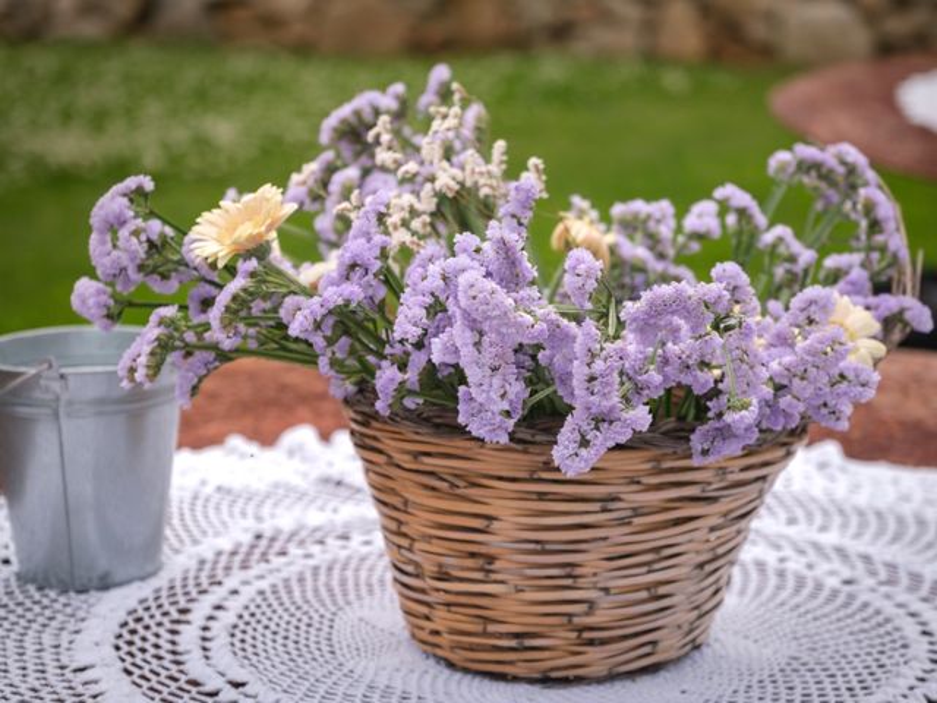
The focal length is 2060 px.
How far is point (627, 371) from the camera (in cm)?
121.0
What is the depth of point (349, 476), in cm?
174.8
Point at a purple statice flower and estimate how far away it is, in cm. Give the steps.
Position in the image: (491, 355)
Edge pixels: (483, 273), (495, 441)
Size in pixels = √((495 − 483)² + (441 − 273)²) = 168 px
Real size ≈ 9.8 cm
Distance = focal length × real size / size in pixels = 2060 × 9.8 / 168 = 120.2 cm
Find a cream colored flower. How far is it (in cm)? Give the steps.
Position in the image: (239, 224)
Edge pixels: (192, 251), (290, 202)
Size in pixels = √((290 − 192)² + (251 − 202)²) = 110 px
Real size ≈ 6.9 cm
Distance = focal length × real size / size in pixels = 2060 × 6.9 / 110 = 129.2 cm
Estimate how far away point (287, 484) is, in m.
1.732
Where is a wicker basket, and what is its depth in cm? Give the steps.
Position in the image: (555, 545)
Edge pixels: (384, 536), (731, 558)
Size in pixels = √((731 − 384)² + (558 − 536)²) = 348 px
Real size ≈ 22.2 cm
Distance = focal length × real size / size in pixels = 2060 × 22.2 / 348 = 131.4 cm
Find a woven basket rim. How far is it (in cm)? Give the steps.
Position in the image: (546, 428)
Edge pixels: (344, 406), (805, 432)
Size in pixels = √((805 − 344)² + (432 − 406)²) = 462 px
Real size ≈ 28.4 cm
Distance = focal length × real size / size in pixels = 2060 × 28.4 / 462 = 126.6 cm
